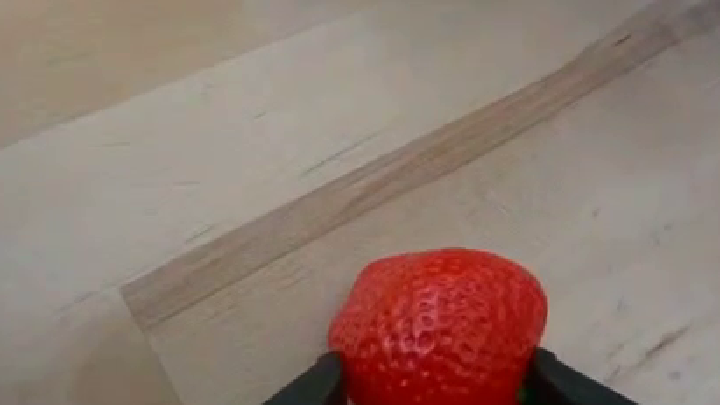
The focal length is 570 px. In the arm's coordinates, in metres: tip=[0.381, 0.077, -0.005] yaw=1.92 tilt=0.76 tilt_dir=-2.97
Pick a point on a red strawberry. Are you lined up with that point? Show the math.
Red strawberry: at (438, 356)
Where the gripper would land if lowered vertically: (439, 374)
Offset right in the picture: about -0.003 m
Offset up in the picture: about 0.000 m
Picture right, in the arm's axes = (cos(yaw), sin(yaw)) = (cos(1.92), sin(1.92)) = (-0.342, 0.940)
Picture up, in the arm's axes = (-sin(yaw), cos(yaw)) = (-0.940, -0.342)
Move = offset right * picture right + offset up * picture up = -0.003 * (-0.342, 0.940) + 0.000 * (-0.940, -0.342) = (0.001, -0.003) m
New position = tip + move = (0.381, 0.077) + (0.001, -0.003) = (0.382, 0.074) m
Length of the move = sqrt(0.001^2 + (-0.003)^2) = 0.003 m
Lined up (within 0.02 m)? 0.003 < 0.02, so yes
